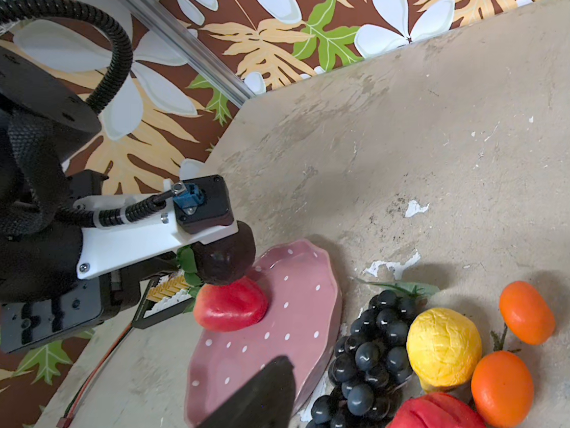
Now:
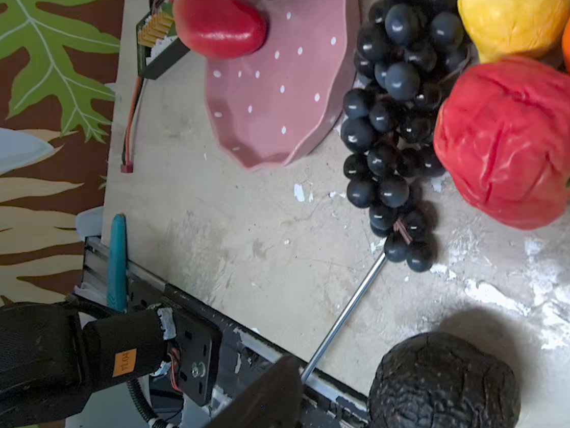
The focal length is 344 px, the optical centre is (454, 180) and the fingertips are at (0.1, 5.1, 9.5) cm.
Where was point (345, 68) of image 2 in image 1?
[321, 363]
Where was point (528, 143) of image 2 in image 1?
out of view
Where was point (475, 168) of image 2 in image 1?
out of view
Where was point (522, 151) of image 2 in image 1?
out of view
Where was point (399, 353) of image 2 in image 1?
out of view
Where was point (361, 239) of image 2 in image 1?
out of view
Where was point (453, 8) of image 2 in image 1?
[404, 345]
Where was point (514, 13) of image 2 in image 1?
[439, 364]
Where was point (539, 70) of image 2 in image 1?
[450, 414]
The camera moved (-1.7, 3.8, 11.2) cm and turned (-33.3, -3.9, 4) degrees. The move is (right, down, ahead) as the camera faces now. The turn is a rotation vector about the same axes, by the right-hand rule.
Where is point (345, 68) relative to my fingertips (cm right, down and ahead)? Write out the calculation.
In image 1: (321, 363)
Lens distortion: small, but non-square pixels can throw off triangulation
Depth ≈ 24.9 cm
Right of the camera ≈ -7.9 cm
Down from the camera ≈ -7.5 cm
From the fingertips = (right, down, depth) - fingertips = (-7.9, -7.5, 24.9) - (0.1, 5.1, 9.5) = (-8.0, -12.6, 15.4) cm
Is that point where the fingertips would close? no
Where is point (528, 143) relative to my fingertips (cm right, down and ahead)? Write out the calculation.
In image 1: out of view, so can't triangulate
Depth ≈ 12.9 cm
Right of the camera = (x - centre x) × depth / focal length = (528 - 454) × 12.9 / 344 = 2.8 cm
Down from the camera = (y - centre y) × depth / focal length = (143 - 180) × 12.9 / 344 = -1.4 cm
From the fingertips = (right, down, depth) - fingertips = (2.8, -1.4, 12.9) - (0.1, 5.1, 9.5) = (2.7, -6.5, 3.4) cm
Is that point where the fingertips would close? no
